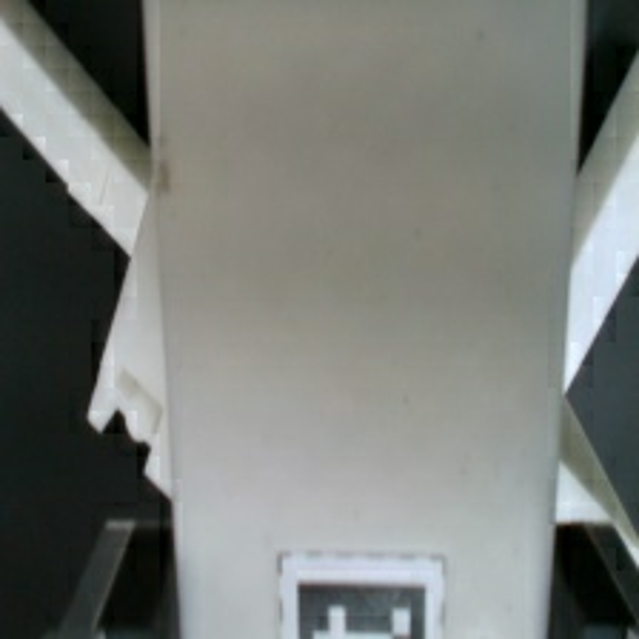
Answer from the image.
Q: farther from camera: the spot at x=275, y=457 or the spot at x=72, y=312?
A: spot at x=72, y=312
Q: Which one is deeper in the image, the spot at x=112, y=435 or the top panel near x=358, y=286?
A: spot at x=112, y=435
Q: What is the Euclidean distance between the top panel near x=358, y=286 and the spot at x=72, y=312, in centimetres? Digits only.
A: 23.5
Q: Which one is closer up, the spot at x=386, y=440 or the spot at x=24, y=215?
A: spot at x=386, y=440
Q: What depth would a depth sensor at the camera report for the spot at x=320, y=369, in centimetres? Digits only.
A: 6.7
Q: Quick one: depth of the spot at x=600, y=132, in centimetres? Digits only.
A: 21.3
